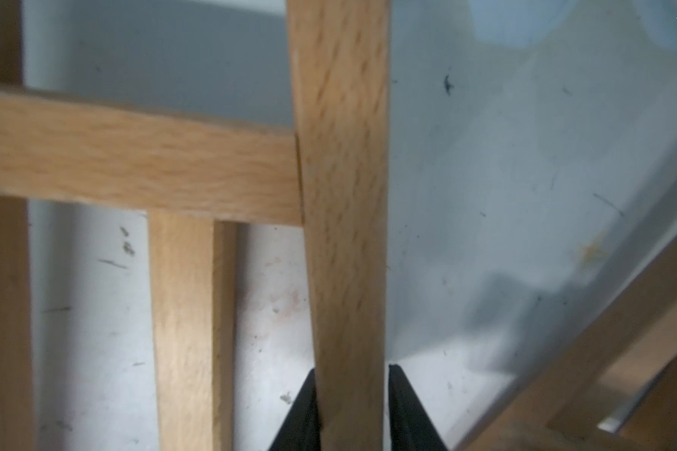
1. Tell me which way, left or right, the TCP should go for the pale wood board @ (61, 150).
left
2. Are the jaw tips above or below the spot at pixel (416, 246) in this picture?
below
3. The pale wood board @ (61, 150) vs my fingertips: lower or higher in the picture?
higher
